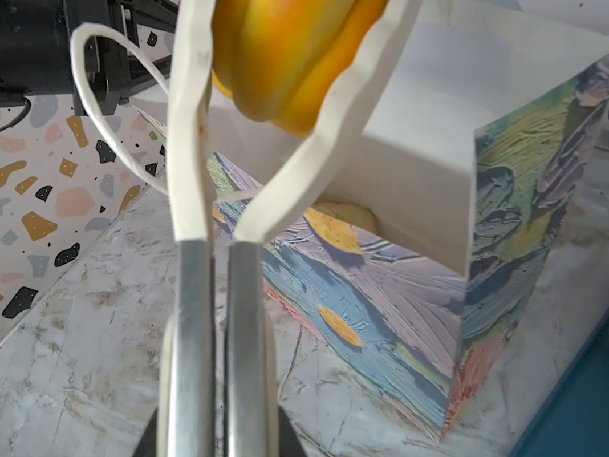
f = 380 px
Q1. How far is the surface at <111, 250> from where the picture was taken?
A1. 52.6 cm.

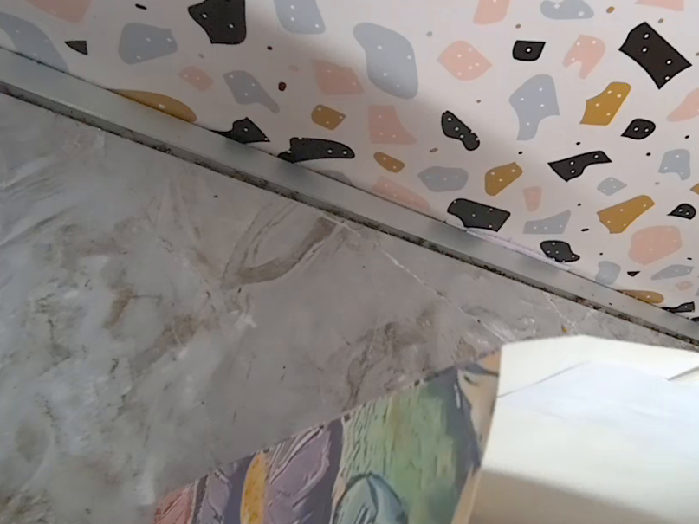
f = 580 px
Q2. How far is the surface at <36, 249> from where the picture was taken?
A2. 34.1 cm.

